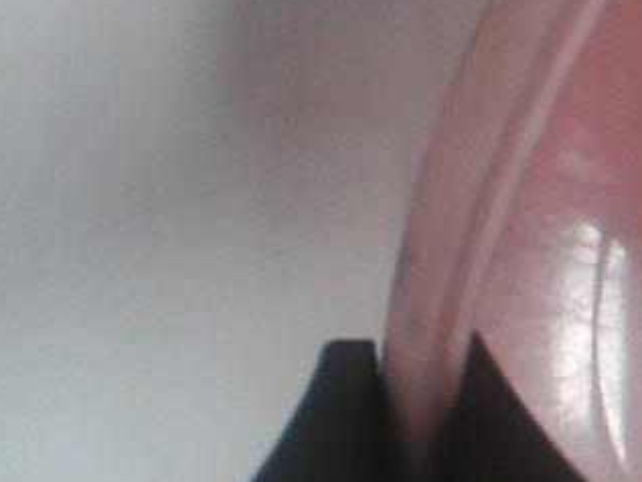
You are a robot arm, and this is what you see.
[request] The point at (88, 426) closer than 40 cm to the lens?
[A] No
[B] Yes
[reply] [B]
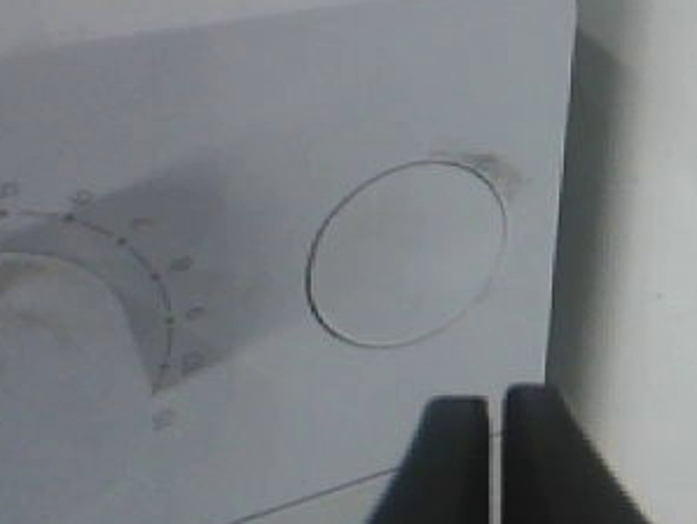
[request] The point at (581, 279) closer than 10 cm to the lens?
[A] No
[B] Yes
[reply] [A]
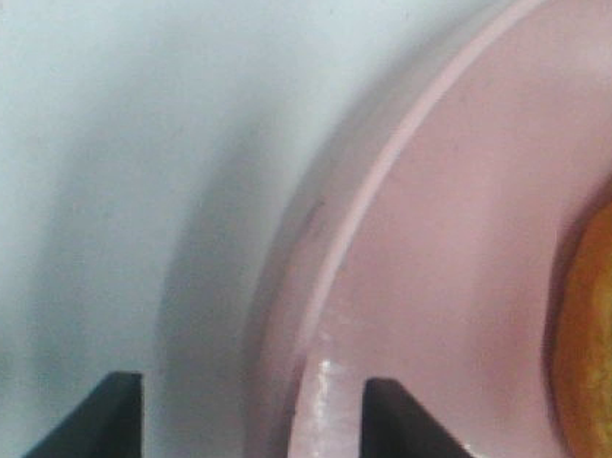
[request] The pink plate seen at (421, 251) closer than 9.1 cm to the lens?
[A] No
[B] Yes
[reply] [A]
